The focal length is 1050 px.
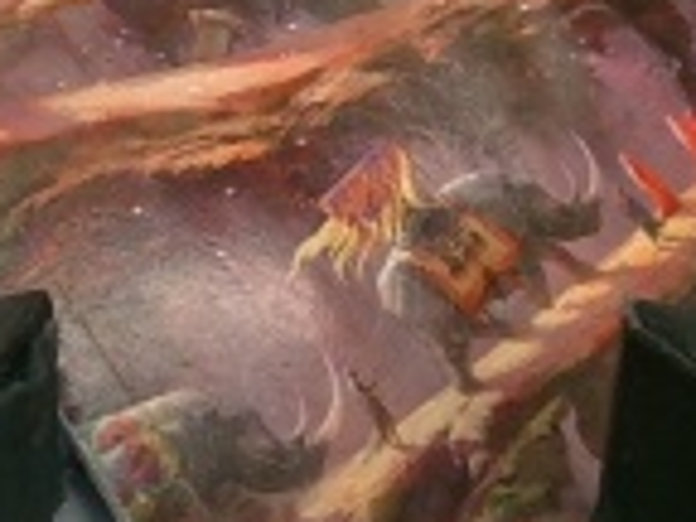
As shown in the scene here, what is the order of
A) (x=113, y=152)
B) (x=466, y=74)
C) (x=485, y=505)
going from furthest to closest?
(x=466, y=74)
(x=113, y=152)
(x=485, y=505)

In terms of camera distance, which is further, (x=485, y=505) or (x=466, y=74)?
(x=466, y=74)

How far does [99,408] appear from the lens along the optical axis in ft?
0.31

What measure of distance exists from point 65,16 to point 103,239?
42 millimetres

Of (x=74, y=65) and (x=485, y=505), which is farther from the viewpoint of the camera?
(x=74, y=65)

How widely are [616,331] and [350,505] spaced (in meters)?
0.03

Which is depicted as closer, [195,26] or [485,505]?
[485,505]

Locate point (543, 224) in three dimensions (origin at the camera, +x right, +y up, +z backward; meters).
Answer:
(0.021, 0.004, -0.116)

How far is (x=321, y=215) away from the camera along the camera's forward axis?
119mm

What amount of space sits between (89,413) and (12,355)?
14 millimetres

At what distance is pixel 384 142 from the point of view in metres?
0.13

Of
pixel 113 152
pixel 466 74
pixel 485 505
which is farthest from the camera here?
pixel 466 74

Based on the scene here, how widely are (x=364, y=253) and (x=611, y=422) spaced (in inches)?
1.37

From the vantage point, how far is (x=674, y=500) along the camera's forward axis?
8.4cm

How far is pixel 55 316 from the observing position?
9.7 cm

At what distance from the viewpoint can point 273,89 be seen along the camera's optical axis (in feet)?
0.44

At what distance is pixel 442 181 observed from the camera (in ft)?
0.42

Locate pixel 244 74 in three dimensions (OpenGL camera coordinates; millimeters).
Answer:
(-13, 23, -133)

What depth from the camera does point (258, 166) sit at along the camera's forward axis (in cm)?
12.4

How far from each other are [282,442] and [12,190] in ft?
0.14

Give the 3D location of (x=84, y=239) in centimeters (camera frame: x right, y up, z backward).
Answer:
(-2.8, 0.2, -10.9)

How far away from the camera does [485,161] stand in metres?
0.12
